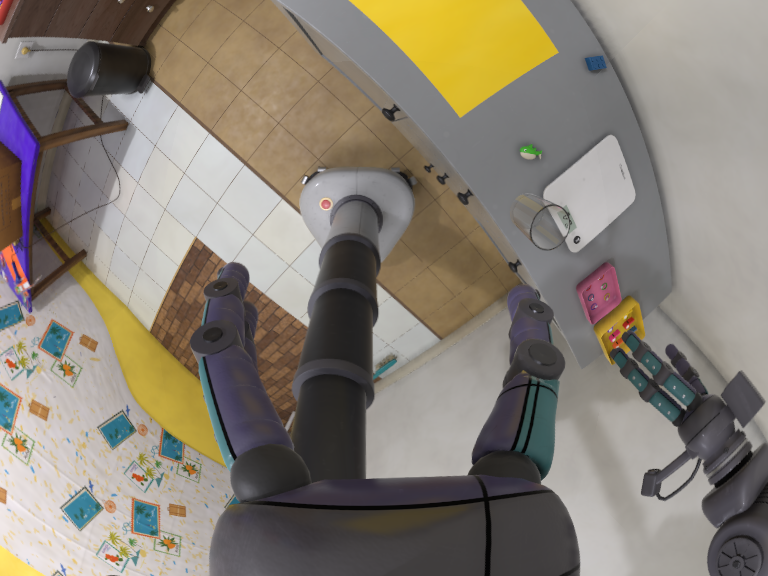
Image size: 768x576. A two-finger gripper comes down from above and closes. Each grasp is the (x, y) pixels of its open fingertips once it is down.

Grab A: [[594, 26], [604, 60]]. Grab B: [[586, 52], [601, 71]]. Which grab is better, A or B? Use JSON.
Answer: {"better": "B", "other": "misses"}

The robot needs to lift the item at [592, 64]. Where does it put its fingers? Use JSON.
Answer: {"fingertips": [[590, 51], [597, 74]]}

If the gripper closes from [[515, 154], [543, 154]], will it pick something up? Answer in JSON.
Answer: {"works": true}

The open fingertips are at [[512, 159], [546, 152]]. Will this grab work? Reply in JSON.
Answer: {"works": true}

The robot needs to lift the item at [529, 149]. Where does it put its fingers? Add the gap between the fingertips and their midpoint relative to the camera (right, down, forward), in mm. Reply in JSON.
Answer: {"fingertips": [[523, 137], [528, 168]], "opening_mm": 56, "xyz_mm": [246, -234, 424]}

